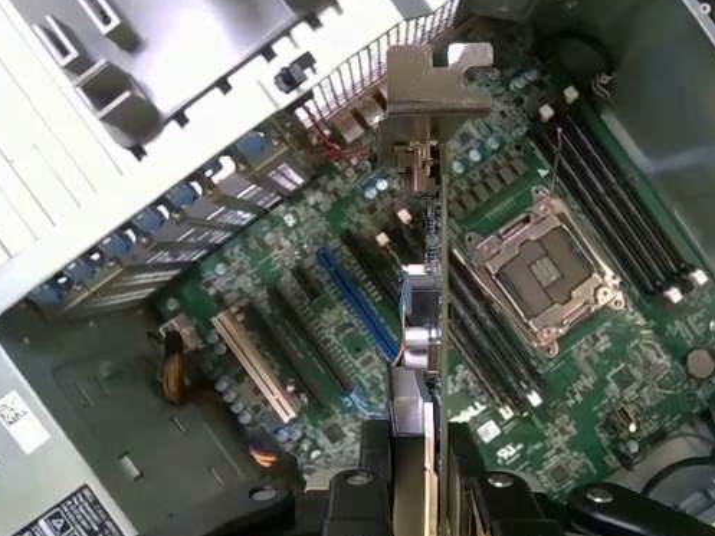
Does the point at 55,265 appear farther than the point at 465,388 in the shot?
No

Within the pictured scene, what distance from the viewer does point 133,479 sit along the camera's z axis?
0.272 m

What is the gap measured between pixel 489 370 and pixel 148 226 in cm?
23.4

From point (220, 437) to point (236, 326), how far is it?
7.2cm

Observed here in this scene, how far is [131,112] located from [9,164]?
0.356 feet

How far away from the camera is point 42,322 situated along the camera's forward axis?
283 mm

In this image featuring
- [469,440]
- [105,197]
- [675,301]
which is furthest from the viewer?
[675,301]

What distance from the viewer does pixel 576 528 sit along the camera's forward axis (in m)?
0.106

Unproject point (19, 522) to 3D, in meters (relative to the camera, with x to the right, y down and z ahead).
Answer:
(-0.148, 0.112, 0.252)

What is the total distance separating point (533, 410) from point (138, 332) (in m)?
0.264

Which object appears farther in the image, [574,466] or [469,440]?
[574,466]

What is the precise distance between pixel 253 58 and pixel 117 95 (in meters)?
0.097

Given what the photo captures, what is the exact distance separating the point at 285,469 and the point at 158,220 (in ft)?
0.523

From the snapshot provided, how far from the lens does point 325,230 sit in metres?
0.386

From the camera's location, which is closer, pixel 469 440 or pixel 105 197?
pixel 469 440

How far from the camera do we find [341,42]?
23.4cm

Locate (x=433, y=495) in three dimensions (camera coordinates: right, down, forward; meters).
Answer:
(0.020, 0.060, 0.149)

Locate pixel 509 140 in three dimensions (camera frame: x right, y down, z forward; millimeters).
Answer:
(103, -86, 379)

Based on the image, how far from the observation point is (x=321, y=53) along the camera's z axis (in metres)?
0.235

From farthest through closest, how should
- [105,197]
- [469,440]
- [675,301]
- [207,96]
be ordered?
[207,96], [675,301], [105,197], [469,440]

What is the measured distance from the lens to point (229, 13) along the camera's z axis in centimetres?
40.2

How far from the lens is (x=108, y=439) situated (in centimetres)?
27.5

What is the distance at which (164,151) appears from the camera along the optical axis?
0.240 m
